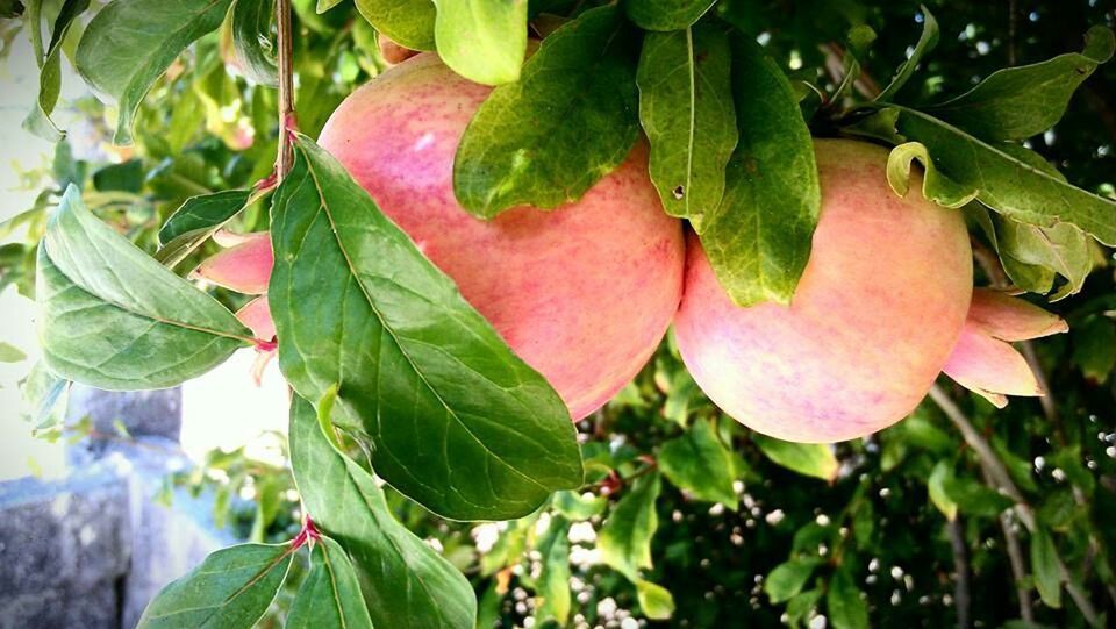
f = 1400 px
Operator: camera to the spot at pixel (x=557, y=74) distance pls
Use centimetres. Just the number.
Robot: 27.8
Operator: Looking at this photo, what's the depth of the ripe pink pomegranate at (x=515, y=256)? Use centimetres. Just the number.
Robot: 27.3
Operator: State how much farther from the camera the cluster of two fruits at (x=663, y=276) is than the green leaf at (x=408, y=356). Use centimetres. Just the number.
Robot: 4.0
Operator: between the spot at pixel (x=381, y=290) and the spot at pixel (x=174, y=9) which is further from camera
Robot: spot at pixel (x=174, y=9)
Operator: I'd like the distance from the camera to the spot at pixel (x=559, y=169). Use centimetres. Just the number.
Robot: 27.0
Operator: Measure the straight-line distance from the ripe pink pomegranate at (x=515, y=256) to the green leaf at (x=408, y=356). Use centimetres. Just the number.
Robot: 3.2
